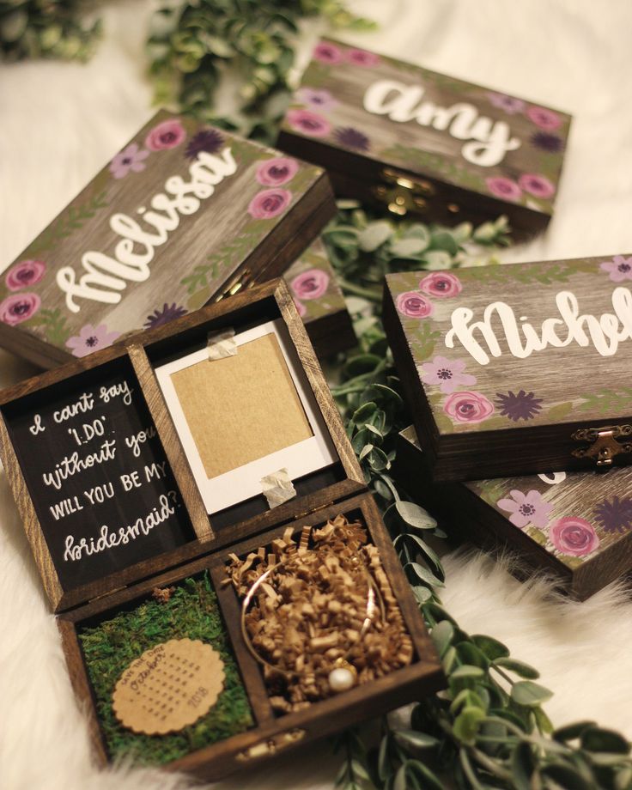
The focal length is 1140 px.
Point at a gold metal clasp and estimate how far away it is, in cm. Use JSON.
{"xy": [271, 745], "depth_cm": 55.0}
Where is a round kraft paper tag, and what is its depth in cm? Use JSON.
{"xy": [168, 687], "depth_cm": 57.4}
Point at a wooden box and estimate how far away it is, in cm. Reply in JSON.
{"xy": [425, 140], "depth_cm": 78.5}
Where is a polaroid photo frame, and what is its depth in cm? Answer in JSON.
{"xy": [269, 463], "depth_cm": 62.0}
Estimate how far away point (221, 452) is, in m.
0.62
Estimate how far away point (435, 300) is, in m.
0.66
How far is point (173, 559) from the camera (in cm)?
59.8
